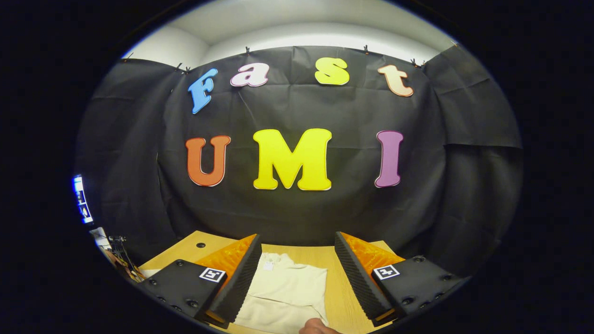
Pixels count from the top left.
Operator: Please tell me the depth of the surface at <269, 96> as seen from the camera.
Robot: I'd say 616 millimetres.
Operator: Ranking the surface at <320, 98> and the surface at <269, 270> by distance from the camera, which comes out farther?
Robot: The surface at <320, 98>, I'd say.
Operator: Quick one: depth of the surface at <245, 103>?
Robot: About 628 millimetres from the camera.
Operator: How far away does the surface at <304, 156> sit from the point where this was shot?
Robot: 637 millimetres from the camera.
Operator: How far off is the surface at <316, 109> from whoever took this picture?
Robot: Depth: 616 millimetres.
Operator: How far away from the viewer does the surface at <346, 214> sit?
Robot: About 653 millimetres.
